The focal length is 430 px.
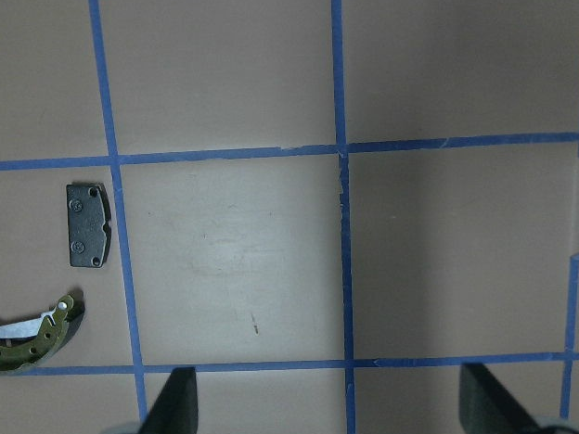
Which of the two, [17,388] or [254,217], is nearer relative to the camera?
[254,217]

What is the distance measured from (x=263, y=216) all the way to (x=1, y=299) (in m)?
0.315

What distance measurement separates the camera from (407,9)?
0.420 meters

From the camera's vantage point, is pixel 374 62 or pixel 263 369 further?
pixel 263 369

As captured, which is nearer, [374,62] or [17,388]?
[374,62]

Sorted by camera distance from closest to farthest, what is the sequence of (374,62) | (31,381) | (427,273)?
(374,62), (427,273), (31,381)

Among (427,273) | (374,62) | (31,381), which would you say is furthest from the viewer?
(31,381)

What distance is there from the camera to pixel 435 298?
0.467 m

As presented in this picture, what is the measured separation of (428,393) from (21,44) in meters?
0.575

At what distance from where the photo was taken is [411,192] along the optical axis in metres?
0.449

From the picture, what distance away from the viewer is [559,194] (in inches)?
17.42

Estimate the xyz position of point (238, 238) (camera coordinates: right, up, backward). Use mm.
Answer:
(-55, -24, -466)

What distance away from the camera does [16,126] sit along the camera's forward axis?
17.95 inches

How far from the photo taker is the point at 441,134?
0.438 meters

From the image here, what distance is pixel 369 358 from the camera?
482mm

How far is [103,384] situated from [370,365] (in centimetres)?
31.1

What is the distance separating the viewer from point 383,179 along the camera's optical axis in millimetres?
448

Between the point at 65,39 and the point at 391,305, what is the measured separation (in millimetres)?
440

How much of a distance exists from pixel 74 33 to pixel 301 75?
233mm

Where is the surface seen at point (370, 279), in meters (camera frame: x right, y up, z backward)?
(0.088, -0.068, -0.467)

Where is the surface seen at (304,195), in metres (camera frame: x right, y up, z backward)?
(0.016, 0.023, -0.455)

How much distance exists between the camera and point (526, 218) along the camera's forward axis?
1.470 ft

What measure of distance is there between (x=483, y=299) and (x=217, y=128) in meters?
0.339
